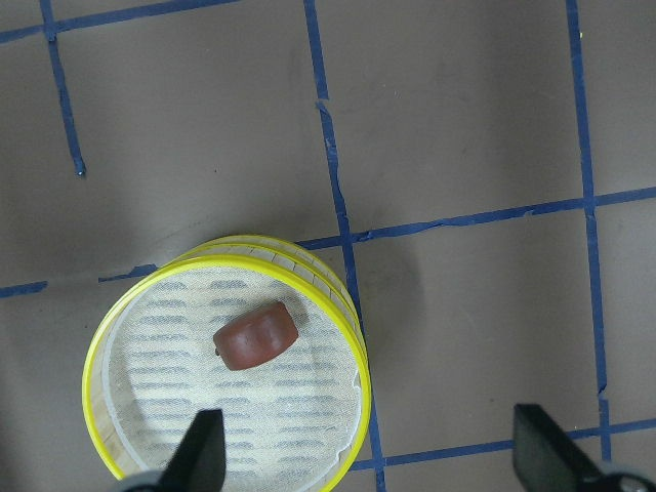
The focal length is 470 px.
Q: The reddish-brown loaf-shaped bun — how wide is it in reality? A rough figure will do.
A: 40 millimetres
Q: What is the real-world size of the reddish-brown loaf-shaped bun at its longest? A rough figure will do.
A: 62 millimetres
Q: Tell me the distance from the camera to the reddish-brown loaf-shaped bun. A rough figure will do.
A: 363 millimetres
